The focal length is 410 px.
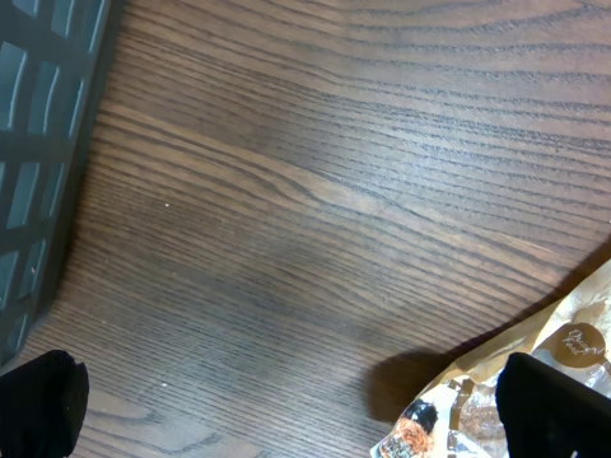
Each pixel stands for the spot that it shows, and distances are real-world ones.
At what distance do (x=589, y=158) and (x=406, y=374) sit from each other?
150 mm

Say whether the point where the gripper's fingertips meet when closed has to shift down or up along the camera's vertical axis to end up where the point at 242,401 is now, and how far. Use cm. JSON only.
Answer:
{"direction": "down", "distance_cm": 6.6}

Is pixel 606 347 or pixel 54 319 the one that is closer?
pixel 606 347

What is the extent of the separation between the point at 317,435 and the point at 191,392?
3.06 inches

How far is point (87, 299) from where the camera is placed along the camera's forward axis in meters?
0.230

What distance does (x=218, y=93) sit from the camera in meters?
0.217

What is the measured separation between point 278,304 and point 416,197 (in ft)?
0.312

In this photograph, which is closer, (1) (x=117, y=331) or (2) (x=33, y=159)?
(2) (x=33, y=159)

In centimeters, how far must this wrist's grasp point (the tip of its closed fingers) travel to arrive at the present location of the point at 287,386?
15.3

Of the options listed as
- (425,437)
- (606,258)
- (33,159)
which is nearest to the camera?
(33,159)

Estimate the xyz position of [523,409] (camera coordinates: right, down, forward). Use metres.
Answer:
(0.045, 0.037, 0.087)

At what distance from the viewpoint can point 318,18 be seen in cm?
21.3

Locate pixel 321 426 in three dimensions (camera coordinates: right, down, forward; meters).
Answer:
(0.009, 0.115, 0.240)

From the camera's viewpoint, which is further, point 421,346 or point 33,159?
point 421,346

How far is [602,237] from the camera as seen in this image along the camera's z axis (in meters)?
0.228

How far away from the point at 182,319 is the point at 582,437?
199 mm

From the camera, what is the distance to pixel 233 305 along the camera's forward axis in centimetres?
23.1

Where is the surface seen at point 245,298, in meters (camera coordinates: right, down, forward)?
(-0.034, 0.039, 0.230)

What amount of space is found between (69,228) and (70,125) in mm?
76

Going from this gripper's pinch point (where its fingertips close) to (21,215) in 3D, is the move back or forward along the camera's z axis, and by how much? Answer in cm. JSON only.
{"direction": "forward", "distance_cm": 5.5}

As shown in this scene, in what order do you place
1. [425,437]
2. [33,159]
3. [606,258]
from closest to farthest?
1. [33,159]
2. [425,437]
3. [606,258]

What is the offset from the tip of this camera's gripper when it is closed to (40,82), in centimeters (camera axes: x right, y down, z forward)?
(-8.5, -8.5, 4.2)

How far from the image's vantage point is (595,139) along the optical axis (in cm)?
22.2

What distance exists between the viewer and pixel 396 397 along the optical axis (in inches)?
9.36

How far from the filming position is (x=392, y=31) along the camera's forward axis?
21.5 centimetres

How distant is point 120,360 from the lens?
235 mm

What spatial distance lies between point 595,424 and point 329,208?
0.543ft
